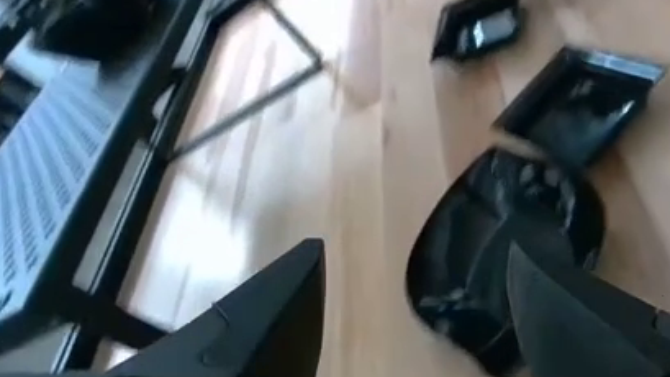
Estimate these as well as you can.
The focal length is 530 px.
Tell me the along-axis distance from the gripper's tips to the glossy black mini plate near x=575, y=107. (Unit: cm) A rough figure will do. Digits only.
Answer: 17
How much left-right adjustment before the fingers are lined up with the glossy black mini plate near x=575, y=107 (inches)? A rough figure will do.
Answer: right by 4
